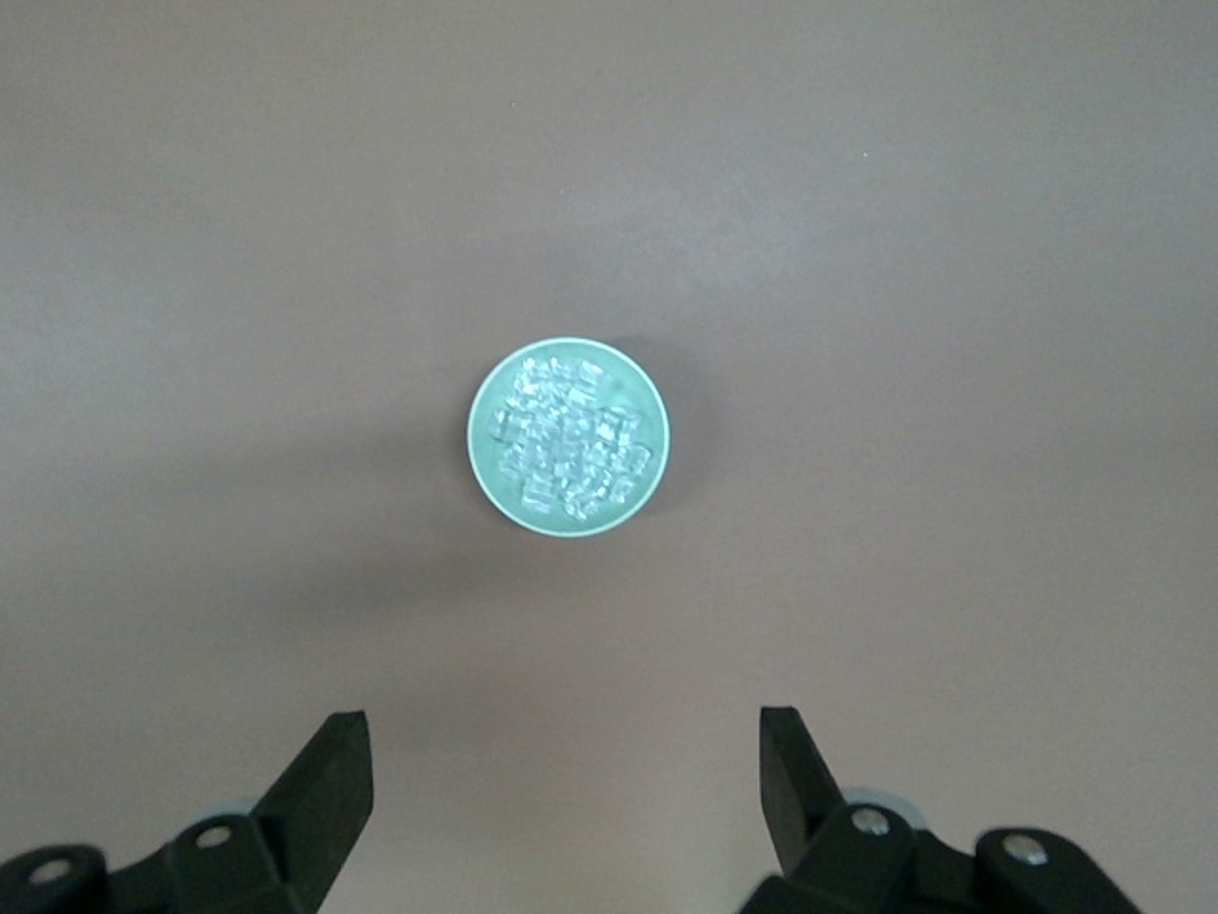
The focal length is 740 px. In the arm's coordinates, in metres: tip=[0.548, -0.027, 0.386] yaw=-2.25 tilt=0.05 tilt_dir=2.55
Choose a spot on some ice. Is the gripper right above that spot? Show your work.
Ice: pixel (568, 431)
Spot straight below the gripper: (590, 458)
Gap right in the picture ≈ -0.016 m
Gap up in the picture ≈ 0.019 m
Picture right, in the arm's axes = (cos(yaw), sin(yaw)) = (cos(-2.25), sin(-2.25)) = (-0.628, -0.778)
Picture up, in the arm's axes = (-sin(yaw), cos(yaw)) = (0.778, -0.628)
Move = gap right × picture right + gap up × picture up = -0.016 × (-0.628, -0.778) + 0.019 × (0.778, -0.628) = (0.025, 0.001) m
Target = tip + move = (0.548, -0.027) + (0.025, 0.001) = (0.573, -0.026) m
Distance to move = √(0.025² + 0.001²) = 0.025 m
Lined up (within 0.02 m)? 0.025 ≥ 0.02, so no
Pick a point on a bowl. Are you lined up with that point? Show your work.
Bowl: pixel (480, 448)
Spot straight below the gripper: (590, 458)
Gap right in the picture ≈ -0.075 m
Gap up in the picture ≈ 0.010 m
Picture right, in the arm's axes = (cos(yaw), sin(yaw)) = (cos(-2.25), sin(-2.25)) = (-0.628, -0.778)
Picture up, in the arm's axes = (-sin(yaw), cos(yaw)) = (0.778, -0.628)
Move = gap right × picture right + gap up × picture up = -0.075 × (-0.628, -0.778) + 0.010 × (0.778, -0.628) = (0.055, 0.052) m
Target = tip + move = (0.548, -0.027) + (0.055, 0.052) = (0.603, 0.025) m
Distance to move = √(0.055² + 0.052²) = 0.076 m
Lined up (within 0.02 m)? 0.076 ≥ 0.02, so no
